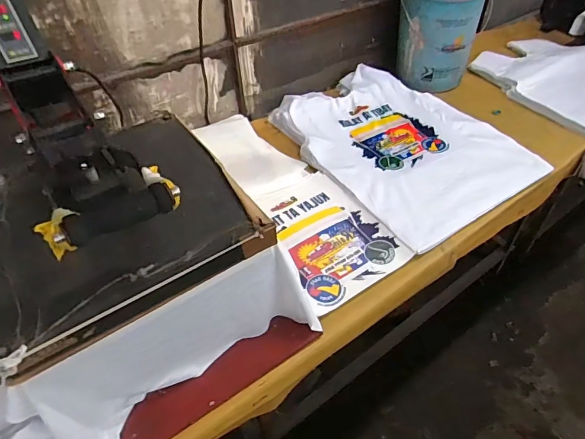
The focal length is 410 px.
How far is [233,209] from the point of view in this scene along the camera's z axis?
2.170 ft

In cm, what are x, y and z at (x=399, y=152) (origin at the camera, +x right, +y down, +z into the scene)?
(32.0, -19.6, 119.8)

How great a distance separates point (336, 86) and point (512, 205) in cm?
74.4

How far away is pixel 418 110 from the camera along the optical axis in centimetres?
135.2

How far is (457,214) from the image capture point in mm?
994

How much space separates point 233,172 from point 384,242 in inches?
17.78

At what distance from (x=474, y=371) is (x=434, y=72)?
1.10 metres

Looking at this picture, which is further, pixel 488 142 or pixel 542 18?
pixel 542 18

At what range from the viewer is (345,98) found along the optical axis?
138.3 centimetres

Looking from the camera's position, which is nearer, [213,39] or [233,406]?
[233,406]

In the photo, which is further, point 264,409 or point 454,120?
point 454,120

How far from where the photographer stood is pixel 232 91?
1299mm

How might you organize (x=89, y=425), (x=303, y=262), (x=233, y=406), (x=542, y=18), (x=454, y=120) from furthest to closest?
1. (x=542, y=18)
2. (x=454, y=120)
3. (x=303, y=262)
4. (x=233, y=406)
5. (x=89, y=425)

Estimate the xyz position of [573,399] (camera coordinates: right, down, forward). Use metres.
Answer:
(0.970, 0.621, 1.297)

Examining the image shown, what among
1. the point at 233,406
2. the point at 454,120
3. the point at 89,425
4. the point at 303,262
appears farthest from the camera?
the point at 454,120

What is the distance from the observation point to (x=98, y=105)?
3.605 feet

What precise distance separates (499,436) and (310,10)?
5.090 feet

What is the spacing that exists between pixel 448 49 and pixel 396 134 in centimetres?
39.2

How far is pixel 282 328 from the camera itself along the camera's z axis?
808mm

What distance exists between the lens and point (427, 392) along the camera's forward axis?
4.512 feet

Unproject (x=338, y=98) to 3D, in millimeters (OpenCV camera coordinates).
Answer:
(156, -400, 1380)

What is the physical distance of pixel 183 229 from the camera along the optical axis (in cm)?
63.1

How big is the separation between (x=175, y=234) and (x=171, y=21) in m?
0.70
